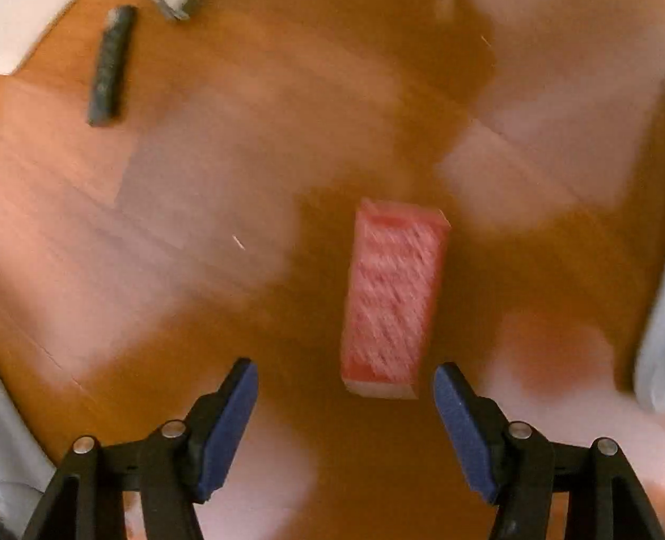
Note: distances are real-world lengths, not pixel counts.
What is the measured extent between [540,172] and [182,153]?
6.70 inches

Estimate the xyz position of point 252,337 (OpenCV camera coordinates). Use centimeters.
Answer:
(-3.7, 3.1, 14.4)

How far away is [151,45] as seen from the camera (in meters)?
0.12

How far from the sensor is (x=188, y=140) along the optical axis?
0.13 m

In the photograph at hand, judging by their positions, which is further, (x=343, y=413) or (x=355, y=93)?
(x=343, y=413)

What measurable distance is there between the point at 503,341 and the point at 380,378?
0.222 ft

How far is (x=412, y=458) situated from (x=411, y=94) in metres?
0.18

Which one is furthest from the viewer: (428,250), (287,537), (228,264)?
(287,537)

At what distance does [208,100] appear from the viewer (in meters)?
0.13

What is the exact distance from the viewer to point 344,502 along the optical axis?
6.19 inches

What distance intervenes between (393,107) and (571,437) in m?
0.22

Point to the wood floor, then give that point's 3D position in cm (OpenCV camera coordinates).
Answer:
(248, 178), at (-3.7, -4.0, 13.4)

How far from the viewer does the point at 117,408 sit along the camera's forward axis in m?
0.15

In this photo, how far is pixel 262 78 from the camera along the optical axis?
12.8cm

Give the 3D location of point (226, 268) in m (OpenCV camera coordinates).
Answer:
(-0.047, -0.001, 0.140)

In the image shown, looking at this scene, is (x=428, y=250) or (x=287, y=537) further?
(x=287, y=537)

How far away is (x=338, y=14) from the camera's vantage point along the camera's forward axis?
12.2 cm

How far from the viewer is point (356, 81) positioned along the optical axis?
12.7 centimetres
